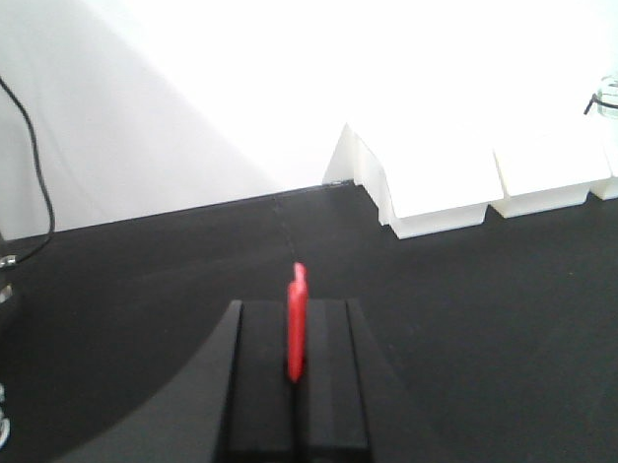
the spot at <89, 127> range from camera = 0.732 m.
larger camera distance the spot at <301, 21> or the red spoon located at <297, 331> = The spot at <301, 21>.
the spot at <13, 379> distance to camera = 0.545 m.
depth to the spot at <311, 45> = 0.741 m.
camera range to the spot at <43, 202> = 0.777 m.
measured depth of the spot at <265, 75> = 0.749 m.
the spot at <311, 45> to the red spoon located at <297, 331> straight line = 0.713 m.
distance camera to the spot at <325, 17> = 0.722 m.
